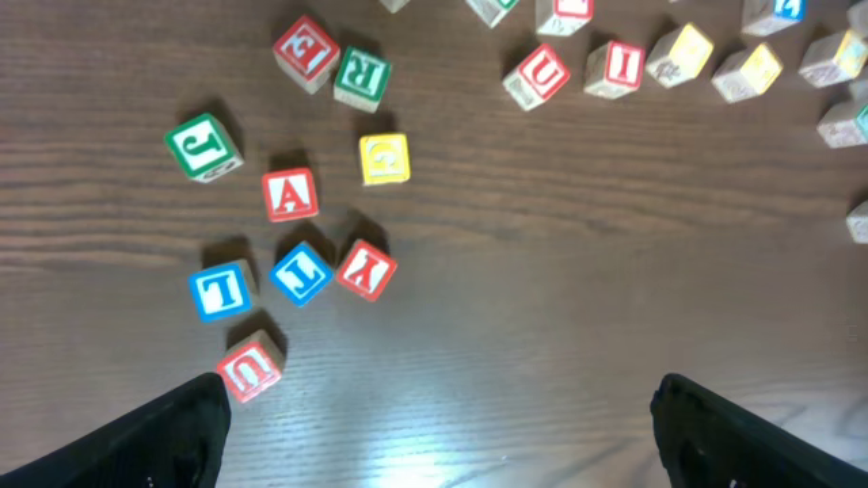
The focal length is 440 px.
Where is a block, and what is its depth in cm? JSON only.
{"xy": [200, 144], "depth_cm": 26.1}
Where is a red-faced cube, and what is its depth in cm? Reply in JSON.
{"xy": [537, 79], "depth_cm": 30.7}
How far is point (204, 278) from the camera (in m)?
0.266
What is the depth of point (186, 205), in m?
0.289
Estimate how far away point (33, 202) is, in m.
0.270
